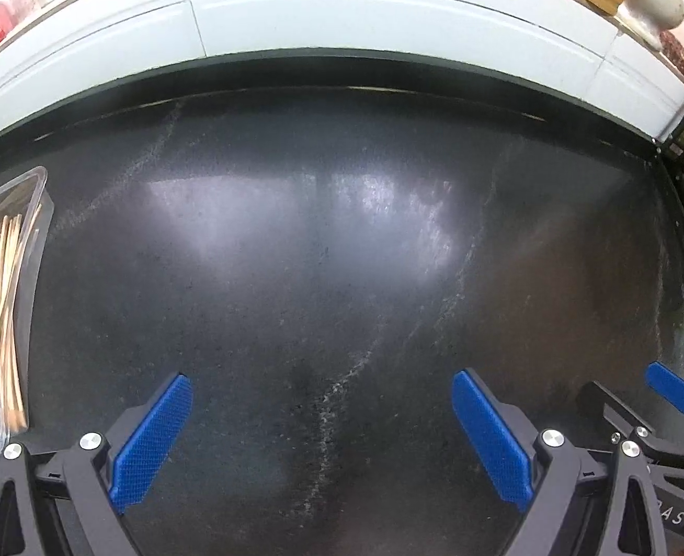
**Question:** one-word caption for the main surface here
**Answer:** Countertop

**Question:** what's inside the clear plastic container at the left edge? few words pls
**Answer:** thin wooden sticks

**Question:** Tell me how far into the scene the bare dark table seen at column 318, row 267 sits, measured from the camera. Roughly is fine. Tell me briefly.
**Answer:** The depth of the bare dark table seen at column 318, row 267 is 22 centimeters.

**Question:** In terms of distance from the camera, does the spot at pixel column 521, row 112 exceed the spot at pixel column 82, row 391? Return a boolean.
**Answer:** true

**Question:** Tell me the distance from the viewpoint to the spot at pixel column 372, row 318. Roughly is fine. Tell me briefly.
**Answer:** From the lens, the spot at pixel column 372, row 318 is about 21 centimeters away.

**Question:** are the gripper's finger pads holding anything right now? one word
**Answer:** No

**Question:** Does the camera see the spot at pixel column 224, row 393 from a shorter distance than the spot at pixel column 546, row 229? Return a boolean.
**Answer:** true

